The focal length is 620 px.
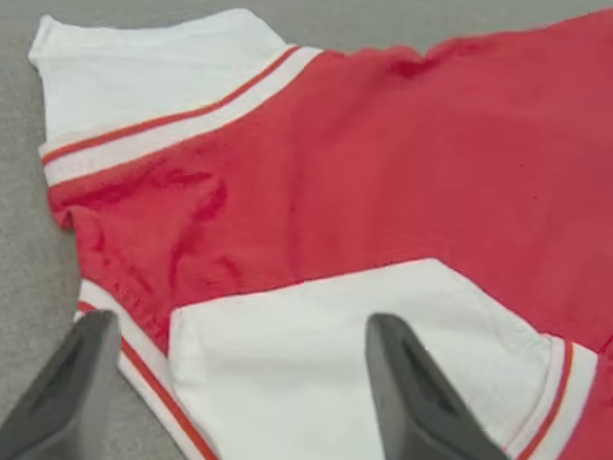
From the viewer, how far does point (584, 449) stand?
221 millimetres

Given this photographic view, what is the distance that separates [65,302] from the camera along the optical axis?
211mm

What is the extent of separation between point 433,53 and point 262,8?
0.355 feet

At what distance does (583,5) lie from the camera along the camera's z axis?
0.512 m

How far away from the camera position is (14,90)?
0.285m

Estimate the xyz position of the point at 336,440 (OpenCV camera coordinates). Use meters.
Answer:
(0.009, 0.067, 0.193)

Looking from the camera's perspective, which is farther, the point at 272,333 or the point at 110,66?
the point at 110,66

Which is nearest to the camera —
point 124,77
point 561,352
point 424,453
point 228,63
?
point 424,453

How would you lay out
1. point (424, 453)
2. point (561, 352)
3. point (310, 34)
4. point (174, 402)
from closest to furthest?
point (424, 453)
point (174, 402)
point (561, 352)
point (310, 34)

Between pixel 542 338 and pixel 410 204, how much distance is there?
0.262 ft

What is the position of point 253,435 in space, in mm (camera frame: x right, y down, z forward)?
(-16, 64, 188)

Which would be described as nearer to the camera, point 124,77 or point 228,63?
point 124,77

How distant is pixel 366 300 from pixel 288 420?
0.056m

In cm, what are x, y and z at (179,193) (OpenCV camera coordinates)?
(-5.2, -1.5, 24.8)

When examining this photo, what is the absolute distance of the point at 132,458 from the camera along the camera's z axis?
18.2 centimetres

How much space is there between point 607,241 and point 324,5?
0.225 metres

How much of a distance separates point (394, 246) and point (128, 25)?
19.9 centimetres

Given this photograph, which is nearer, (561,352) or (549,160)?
(561,352)

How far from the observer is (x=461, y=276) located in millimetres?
249

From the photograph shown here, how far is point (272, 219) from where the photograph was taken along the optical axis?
0.827ft

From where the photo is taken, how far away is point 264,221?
0.821 feet

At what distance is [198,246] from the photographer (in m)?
0.235

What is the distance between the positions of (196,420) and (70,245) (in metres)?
0.088
